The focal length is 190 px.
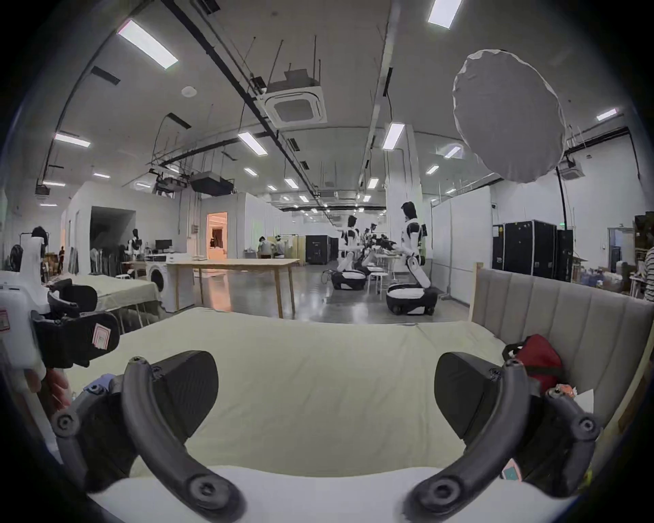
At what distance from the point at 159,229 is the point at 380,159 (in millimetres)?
8977

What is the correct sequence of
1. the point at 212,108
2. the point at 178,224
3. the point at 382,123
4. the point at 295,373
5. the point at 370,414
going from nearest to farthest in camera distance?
the point at 370,414
the point at 295,373
the point at 212,108
the point at 382,123
the point at 178,224

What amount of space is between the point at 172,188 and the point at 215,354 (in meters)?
8.027

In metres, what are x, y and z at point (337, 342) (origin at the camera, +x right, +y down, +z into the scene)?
(0.049, 0.388, 0.876)

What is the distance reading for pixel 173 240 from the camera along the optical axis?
20.179 ft

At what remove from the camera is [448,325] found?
97.1 cm

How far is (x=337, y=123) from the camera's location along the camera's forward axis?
5.196m

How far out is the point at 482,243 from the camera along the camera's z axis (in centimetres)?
209.3

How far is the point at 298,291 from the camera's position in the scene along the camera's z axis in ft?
12.793

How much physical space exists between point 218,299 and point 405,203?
354.5 centimetres

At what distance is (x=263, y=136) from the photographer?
149.32 inches

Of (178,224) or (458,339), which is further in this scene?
(178,224)

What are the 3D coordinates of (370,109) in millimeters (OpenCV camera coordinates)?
(1244, -4396, 4344)

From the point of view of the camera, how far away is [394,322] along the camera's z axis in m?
2.198

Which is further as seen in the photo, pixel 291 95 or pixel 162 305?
pixel 291 95

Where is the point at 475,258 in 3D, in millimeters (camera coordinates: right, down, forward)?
(2146, -48, 2264)

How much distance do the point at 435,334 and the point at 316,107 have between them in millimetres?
3430

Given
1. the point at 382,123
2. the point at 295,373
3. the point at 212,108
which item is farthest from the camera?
the point at 382,123

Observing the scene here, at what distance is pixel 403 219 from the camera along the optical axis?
5.505 metres

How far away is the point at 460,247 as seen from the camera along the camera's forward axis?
264.0 centimetres

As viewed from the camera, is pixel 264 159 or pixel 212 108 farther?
pixel 264 159

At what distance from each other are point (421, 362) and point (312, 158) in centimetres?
859.8

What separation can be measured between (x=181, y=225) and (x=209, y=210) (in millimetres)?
1373
